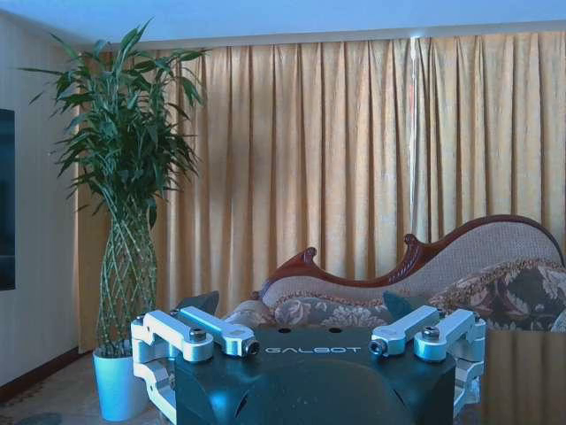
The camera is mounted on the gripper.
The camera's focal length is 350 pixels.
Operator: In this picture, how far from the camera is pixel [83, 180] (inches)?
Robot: 73.4in from the camera.
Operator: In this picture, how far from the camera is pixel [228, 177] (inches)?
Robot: 102.2in.
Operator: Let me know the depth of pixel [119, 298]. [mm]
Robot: 1937mm from the camera.
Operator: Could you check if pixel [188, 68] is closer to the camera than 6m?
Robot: yes
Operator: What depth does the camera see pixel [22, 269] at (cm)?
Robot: Somewhere near 218.1cm.
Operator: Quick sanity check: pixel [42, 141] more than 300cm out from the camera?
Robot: no
